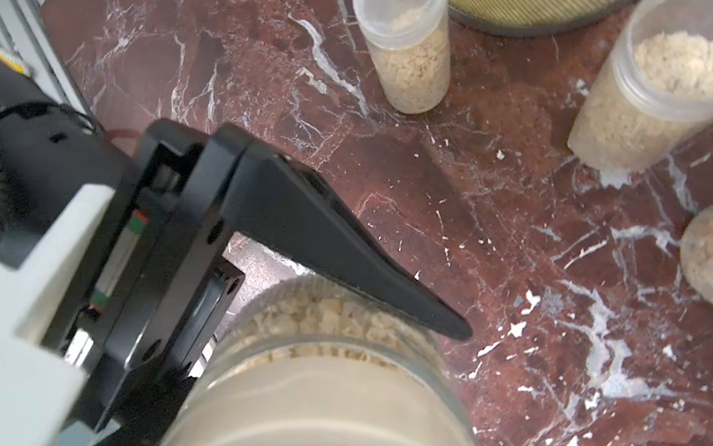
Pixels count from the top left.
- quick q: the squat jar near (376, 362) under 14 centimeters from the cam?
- yes
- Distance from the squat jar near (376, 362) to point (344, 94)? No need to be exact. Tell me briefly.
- Around 34 centimeters, point to point.
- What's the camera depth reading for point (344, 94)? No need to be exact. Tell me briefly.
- Around 40 centimeters.
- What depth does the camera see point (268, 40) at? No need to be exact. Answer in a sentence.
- That's 43 centimeters.
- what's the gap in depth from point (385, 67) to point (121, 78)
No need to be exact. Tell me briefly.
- Around 15 centimeters, I think.
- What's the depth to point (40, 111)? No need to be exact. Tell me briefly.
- Around 14 centimeters.
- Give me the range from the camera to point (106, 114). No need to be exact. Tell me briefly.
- Roughly 46 centimeters.
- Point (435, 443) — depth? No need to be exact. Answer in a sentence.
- That's 8 centimeters.
